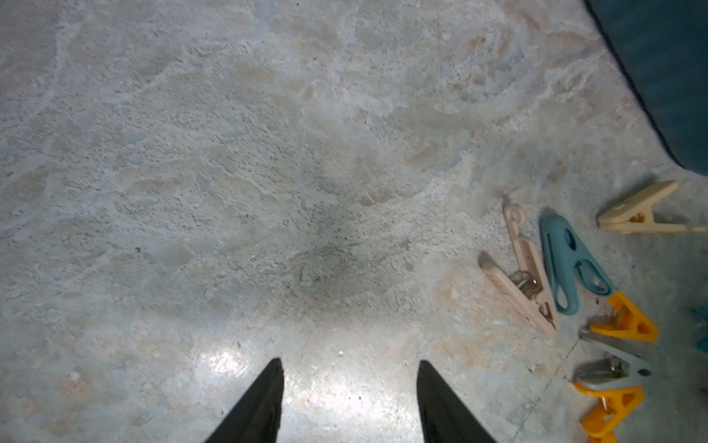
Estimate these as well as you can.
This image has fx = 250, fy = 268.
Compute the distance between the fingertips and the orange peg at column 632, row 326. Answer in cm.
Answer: about 19.9 cm
